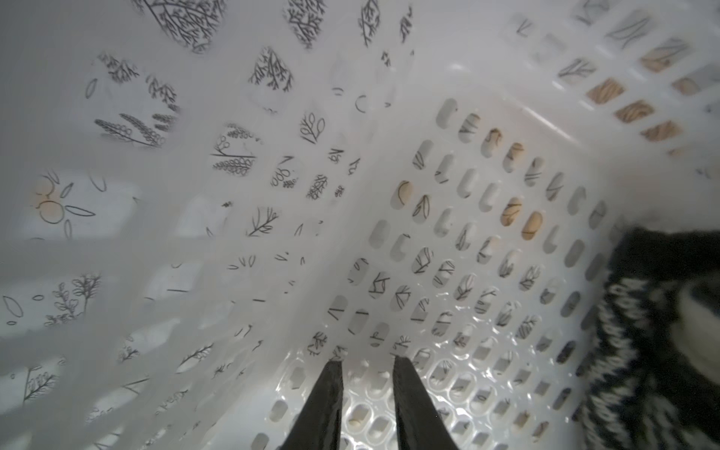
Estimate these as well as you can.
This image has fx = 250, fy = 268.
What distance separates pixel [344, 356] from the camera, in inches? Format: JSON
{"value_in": 4.1}

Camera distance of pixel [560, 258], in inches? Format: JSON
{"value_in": 4.2}

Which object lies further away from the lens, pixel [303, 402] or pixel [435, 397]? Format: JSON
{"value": "pixel [435, 397]"}

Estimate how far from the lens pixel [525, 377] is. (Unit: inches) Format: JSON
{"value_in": 4.3}

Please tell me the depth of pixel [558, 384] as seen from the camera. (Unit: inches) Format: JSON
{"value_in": 4.4}

